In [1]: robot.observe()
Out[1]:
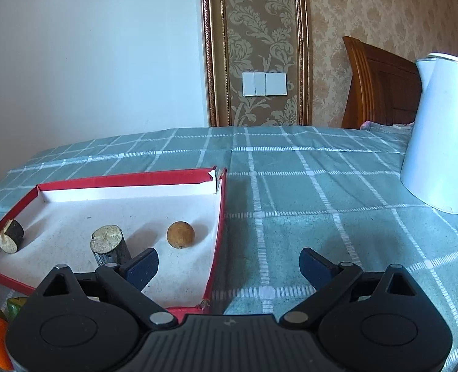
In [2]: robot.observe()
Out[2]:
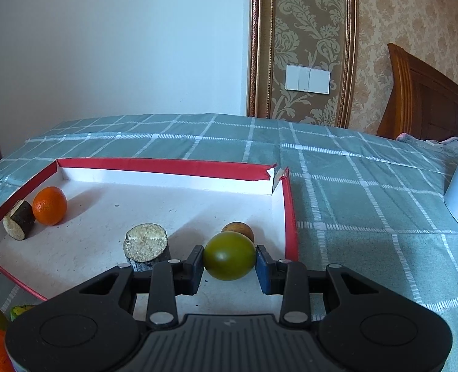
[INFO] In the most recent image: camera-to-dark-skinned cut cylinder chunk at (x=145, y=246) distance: 149 mm
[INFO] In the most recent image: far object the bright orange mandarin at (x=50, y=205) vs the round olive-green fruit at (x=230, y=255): the bright orange mandarin
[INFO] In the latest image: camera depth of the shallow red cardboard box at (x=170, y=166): 255 mm
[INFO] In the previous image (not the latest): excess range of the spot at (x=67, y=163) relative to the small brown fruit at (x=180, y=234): 254 mm
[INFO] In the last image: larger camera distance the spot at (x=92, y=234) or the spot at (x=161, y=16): the spot at (x=161, y=16)
